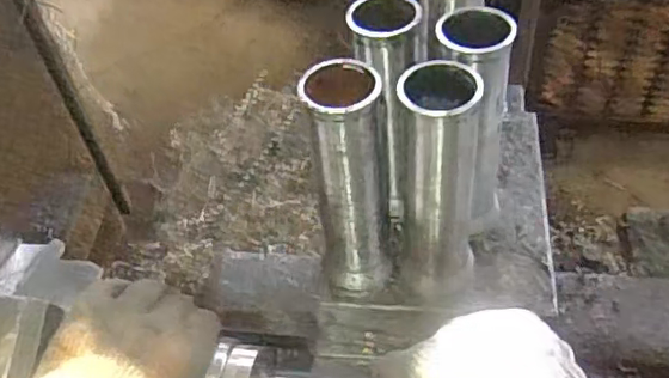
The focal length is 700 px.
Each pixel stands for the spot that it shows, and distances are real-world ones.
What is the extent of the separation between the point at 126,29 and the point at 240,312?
1.813 m

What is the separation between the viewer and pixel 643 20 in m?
1.533

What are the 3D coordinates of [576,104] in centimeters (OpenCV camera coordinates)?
(62.0, -21.6, 179.9)

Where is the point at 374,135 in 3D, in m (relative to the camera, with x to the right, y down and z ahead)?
(0.026, -0.035, 0.458)

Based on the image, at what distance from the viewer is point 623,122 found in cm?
175.2

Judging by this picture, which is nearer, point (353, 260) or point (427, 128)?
point (427, 128)

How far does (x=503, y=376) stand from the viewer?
0.353 m

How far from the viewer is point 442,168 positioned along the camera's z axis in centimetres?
45.7

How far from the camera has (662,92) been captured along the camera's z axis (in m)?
1.597

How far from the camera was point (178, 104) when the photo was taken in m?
2.245

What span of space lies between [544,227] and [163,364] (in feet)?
1.098

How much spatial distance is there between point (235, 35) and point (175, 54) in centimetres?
20.8

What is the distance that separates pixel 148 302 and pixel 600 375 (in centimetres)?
36.7

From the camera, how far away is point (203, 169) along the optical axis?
1319 millimetres

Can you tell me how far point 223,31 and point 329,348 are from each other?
1.915 meters

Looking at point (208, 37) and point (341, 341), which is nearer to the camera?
point (341, 341)

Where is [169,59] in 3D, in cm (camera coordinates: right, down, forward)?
(-53.2, -41.7, 225.8)

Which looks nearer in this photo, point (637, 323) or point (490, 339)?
point (490, 339)

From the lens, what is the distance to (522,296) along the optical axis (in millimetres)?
533

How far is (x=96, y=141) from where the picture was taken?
39.24 inches

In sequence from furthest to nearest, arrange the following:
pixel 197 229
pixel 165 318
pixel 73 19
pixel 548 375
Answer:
pixel 73 19 > pixel 197 229 > pixel 165 318 > pixel 548 375

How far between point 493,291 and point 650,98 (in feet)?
4.238

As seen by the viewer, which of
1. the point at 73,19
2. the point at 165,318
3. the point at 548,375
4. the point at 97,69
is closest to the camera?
the point at 548,375
